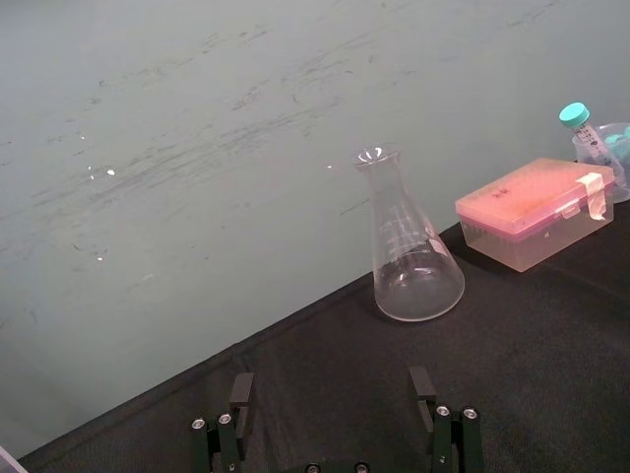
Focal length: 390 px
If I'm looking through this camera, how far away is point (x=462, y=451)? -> 12.3 centimeters
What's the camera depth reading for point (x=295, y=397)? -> 31.1 centimeters
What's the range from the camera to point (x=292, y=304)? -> 67.4 centimeters
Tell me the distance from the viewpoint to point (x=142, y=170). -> 54.6 centimeters
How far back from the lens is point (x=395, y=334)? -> 33.0 centimeters
